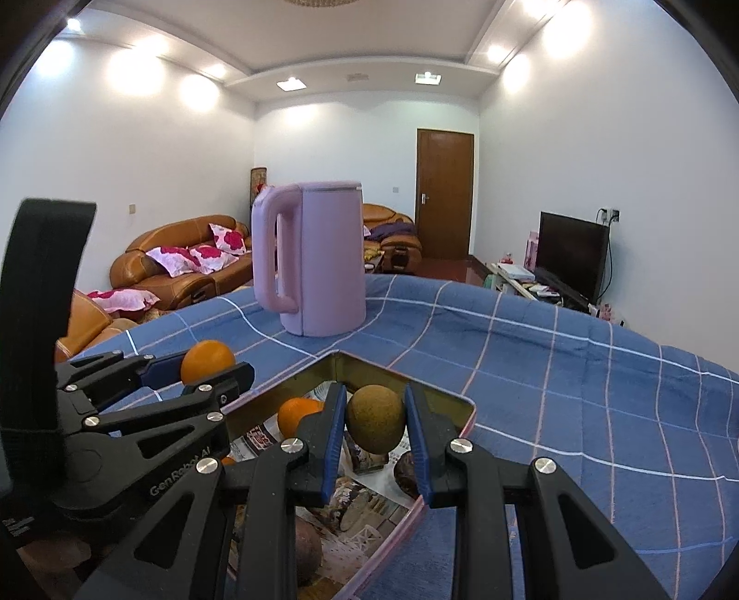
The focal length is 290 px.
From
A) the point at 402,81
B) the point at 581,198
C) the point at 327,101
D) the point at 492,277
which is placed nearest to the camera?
the point at 581,198

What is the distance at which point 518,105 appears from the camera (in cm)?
202.8

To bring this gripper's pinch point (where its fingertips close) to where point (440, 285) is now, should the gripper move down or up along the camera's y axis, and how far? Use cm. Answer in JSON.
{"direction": "up", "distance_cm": 8.7}

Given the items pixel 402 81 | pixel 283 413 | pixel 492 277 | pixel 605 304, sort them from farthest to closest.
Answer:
pixel 402 81
pixel 492 277
pixel 605 304
pixel 283 413

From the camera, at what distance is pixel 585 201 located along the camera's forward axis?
4.467ft

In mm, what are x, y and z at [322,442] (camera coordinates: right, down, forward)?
(-16, 39, 81)

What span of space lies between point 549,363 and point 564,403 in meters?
0.064

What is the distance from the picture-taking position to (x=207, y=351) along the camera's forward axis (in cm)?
14.7

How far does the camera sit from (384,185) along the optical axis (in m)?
3.889

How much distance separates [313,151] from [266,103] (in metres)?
1.312

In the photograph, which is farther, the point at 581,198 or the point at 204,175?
the point at 204,175

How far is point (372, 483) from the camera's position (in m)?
0.185

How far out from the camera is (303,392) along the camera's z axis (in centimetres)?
25.8

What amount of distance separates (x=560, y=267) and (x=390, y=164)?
3112 millimetres

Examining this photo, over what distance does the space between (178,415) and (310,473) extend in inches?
2.60

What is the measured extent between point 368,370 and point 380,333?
15.0 cm

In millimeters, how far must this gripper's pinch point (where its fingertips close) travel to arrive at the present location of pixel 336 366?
158

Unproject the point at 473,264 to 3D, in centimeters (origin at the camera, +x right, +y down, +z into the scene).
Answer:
(150.6, -79.4, 400.1)

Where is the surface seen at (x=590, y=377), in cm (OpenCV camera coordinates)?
(27.0, 7.4, 27.0)

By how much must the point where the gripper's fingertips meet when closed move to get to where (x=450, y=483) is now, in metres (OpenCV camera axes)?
(0.020, 0.008, -0.064)

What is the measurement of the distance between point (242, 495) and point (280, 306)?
0.309m

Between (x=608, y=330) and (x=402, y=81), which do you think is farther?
(x=402, y=81)

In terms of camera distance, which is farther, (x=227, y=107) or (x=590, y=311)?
(x=227, y=107)

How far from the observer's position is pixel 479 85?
2.749 metres

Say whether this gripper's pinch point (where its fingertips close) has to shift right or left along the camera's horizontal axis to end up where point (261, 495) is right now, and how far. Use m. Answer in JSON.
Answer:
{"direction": "left", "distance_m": 0.028}

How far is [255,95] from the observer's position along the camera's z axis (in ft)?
10.285

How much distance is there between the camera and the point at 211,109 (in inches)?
97.93
